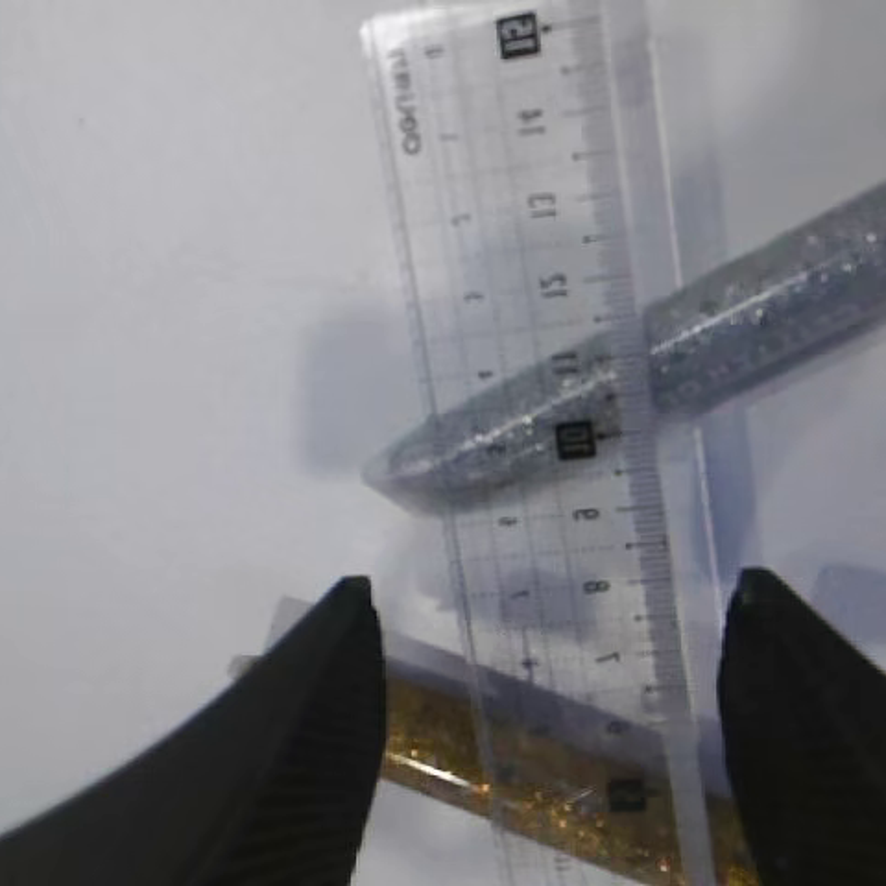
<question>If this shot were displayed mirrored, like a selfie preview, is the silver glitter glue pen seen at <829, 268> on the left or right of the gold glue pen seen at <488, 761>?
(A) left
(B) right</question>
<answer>(A) left</answer>
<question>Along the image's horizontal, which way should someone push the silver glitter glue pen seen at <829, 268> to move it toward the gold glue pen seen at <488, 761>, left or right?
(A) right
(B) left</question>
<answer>(B) left</answer>
